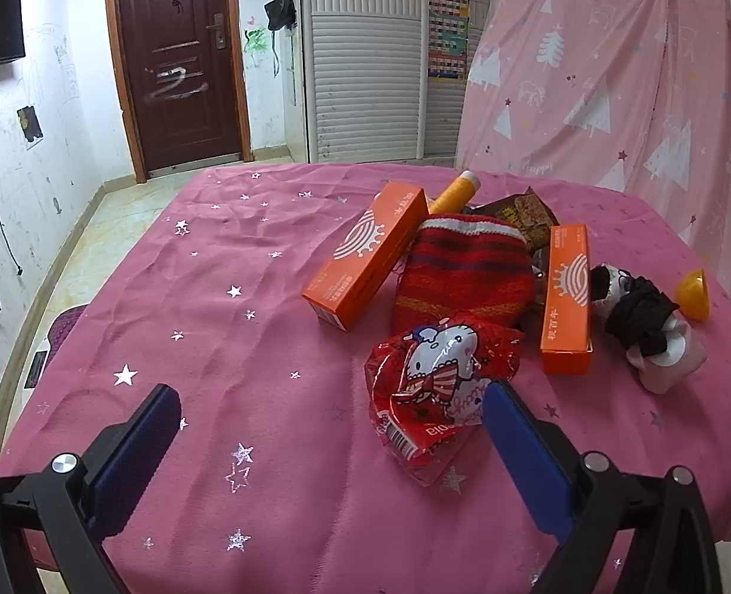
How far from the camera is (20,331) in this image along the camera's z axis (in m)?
0.975

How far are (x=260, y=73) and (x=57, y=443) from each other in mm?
2589

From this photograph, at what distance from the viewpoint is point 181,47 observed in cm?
180.5

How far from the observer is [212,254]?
0.816 feet

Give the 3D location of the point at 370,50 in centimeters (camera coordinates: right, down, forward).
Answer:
(6.5, -140.4, 173.8)

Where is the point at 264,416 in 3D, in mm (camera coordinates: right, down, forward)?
(-44, 54, 154)

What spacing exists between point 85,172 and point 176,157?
2.325 ft

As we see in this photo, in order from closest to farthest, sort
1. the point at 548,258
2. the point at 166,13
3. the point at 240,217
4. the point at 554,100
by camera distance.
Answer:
the point at 548,258, the point at 240,217, the point at 554,100, the point at 166,13

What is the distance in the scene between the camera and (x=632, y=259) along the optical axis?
0.273 metres

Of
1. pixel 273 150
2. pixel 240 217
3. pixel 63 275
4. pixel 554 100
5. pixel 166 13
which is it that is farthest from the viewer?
pixel 273 150

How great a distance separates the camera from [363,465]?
139 mm

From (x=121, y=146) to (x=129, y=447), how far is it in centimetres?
282.5

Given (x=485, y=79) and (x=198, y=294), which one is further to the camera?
(x=485, y=79)

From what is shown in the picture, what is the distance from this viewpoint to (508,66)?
4.261 feet

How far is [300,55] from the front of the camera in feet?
5.393

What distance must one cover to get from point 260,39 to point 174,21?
63.5 cm

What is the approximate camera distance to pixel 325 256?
250mm

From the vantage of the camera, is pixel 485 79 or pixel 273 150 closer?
pixel 485 79

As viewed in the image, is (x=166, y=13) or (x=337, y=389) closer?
(x=337, y=389)

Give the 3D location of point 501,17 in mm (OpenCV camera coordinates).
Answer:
(672, -1272, 1233)

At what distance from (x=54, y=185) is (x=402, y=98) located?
6.962ft

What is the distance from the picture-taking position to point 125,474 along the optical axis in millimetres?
67

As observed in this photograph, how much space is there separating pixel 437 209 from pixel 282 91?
8.090 feet
